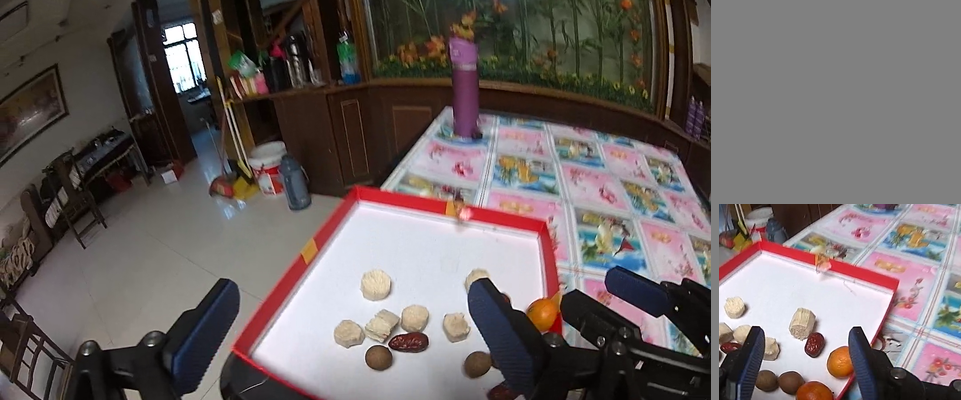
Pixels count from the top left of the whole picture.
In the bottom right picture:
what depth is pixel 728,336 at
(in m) about 0.229 metres
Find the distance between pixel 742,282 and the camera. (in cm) about 32.5 centimetres
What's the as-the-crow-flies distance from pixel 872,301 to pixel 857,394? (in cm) about 13.2 centimetres
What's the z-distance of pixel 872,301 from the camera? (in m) about 0.294 metres
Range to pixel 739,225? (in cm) about 202.1 centimetres
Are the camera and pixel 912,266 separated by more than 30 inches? no
